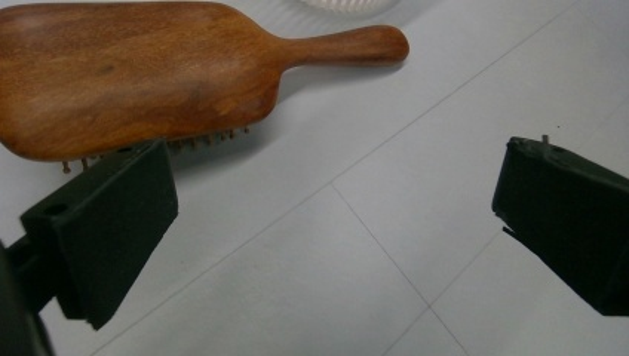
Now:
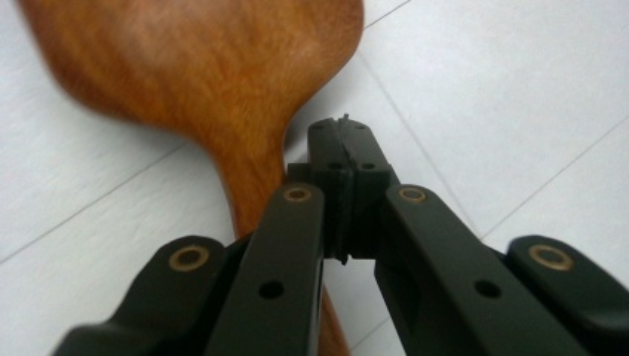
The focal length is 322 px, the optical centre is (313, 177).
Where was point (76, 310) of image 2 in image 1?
out of view
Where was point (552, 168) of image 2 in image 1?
[470, 253]
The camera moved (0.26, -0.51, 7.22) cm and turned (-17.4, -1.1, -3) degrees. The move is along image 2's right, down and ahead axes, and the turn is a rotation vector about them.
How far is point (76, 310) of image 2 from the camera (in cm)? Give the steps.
Same point in image 1: out of view, so can't triangulate
Depth ≈ 10.0 cm
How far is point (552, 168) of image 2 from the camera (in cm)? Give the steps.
Same point in image 1: (470, 253)
Lens distortion: small
With the camera's turn undone = (470, 253) rotated by (17.4, 1.1, 3) degrees = (472, 162)
Parallax in x = 472 − 552 = -80 px
Pixels from centre = 472 − 313 = 159 px
Depth = (focal length × move right − pixels from centre × move ahead) ÷ parallax = (322 × 0.26 − 159 × 7.22) ÷ (-80) = (83.72 − 1147.98) ÷ (-80) = -1064.26 ÷ (-80) = 13.3 cm
